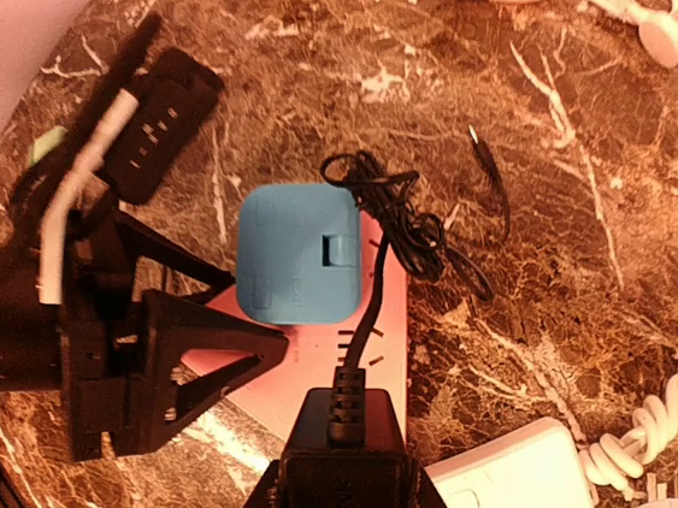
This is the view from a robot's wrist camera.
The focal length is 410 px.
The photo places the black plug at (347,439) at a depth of 8.1 centimetres.
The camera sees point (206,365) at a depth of 19.1 centimetres.
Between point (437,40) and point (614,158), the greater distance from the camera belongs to point (437,40).
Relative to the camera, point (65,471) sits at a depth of 25.6 centimetres.
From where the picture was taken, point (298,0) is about 28.4 centimetres away.
